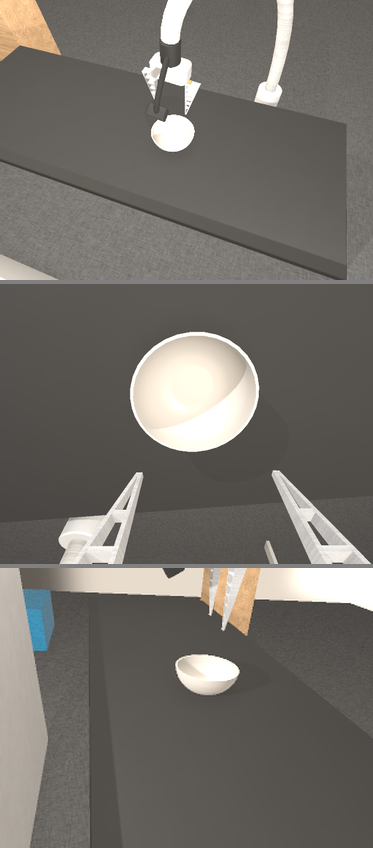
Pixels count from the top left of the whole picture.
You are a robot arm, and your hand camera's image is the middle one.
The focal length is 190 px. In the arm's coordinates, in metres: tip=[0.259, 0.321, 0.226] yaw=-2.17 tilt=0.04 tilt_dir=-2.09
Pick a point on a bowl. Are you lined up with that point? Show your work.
Bowl: pixel (194, 391)
Where the gripper would land: (193, 390)
Error right in the image: about 0.002 m
Error up in the image: about -0.002 m
Image right, in the arm's axes = (cos(yaw), sin(yaw)) = (cos(-2.17), sin(-2.17)) = (-0.564, -0.826)
Image up, in the arm's axes = (-sin(yaw), cos(yaw)) = (0.826, -0.564)
Move = error right * image right + error up * image up = 0.002 * (-0.564, -0.826) + (-0.002) * (0.826, -0.564) = (-0.003, -0.001) m
Target = tip + move = (0.259, 0.321) + (-0.003, -0.001) = (0.256, 0.320) m
Length of the move = sqrt((-0.003)^2 + (-0.001)^2) = 0.003 m
Lined up (within 0.02 m)? 0.003 < 0.02, so yes
